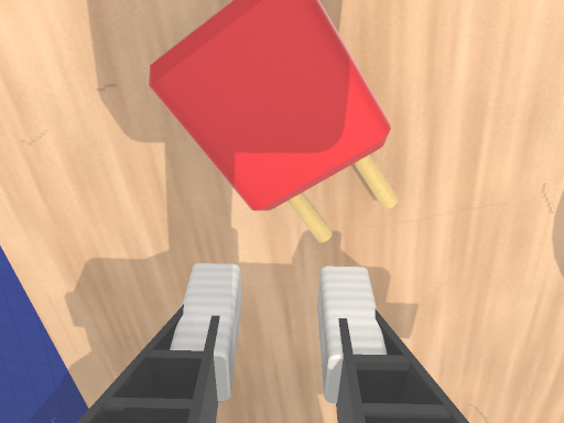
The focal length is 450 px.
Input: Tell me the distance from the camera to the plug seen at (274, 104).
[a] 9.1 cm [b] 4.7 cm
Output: a
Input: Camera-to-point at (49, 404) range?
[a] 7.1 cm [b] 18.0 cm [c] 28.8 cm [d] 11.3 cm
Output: b
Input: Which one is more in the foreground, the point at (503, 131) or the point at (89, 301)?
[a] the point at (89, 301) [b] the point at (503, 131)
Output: b
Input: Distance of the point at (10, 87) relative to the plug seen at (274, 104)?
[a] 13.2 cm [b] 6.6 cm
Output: b
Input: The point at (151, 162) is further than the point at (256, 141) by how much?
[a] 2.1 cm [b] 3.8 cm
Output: a
